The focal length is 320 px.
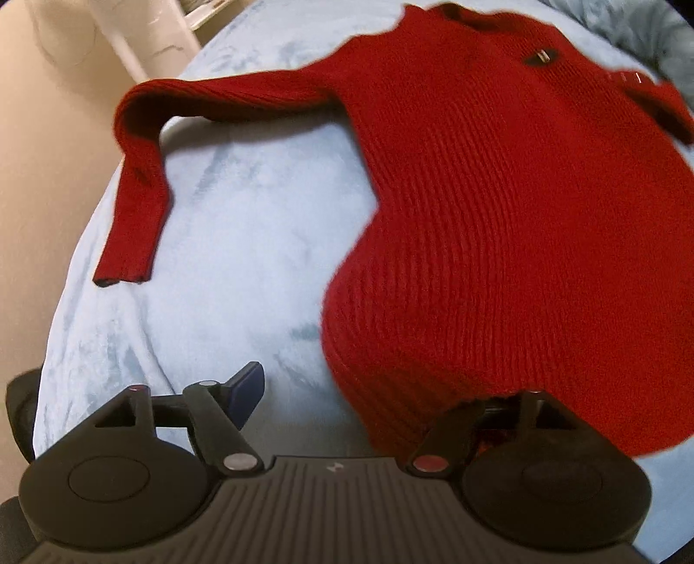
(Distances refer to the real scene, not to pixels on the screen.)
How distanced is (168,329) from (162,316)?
1.5 centimetres

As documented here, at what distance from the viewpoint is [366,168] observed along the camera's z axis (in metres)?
0.261

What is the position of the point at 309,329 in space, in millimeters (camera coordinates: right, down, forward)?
(-19, 24, 208)

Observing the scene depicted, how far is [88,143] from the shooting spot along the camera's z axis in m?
0.631

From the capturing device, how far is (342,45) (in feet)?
1.110

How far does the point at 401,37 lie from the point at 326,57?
0.106 m

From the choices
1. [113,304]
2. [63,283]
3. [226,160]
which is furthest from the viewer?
[63,283]

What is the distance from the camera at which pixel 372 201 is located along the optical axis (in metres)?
0.247

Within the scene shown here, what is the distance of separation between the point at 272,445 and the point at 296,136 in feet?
0.892

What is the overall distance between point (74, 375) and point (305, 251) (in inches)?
9.75

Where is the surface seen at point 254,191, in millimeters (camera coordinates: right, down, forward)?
(-75, -88, 273)

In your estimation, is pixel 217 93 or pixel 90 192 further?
pixel 90 192

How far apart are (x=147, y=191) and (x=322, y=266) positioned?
0.670 feet

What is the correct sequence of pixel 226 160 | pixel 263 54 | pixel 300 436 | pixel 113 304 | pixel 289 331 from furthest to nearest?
1. pixel 263 54
2. pixel 226 160
3. pixel 113 304
4. pixel 289 331
5. pixel 300 436

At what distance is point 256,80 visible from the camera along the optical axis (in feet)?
0.857

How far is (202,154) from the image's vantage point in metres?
0.315

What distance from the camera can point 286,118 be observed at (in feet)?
1.021

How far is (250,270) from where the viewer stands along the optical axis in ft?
0.777

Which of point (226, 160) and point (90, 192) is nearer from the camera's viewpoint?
point (226, 160)

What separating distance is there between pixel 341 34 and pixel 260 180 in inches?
14.51

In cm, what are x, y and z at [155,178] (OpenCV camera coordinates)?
(-18.2, -11.2, 27.3)

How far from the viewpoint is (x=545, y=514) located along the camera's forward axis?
0.128 feet

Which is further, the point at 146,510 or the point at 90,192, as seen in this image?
the point at 90,192
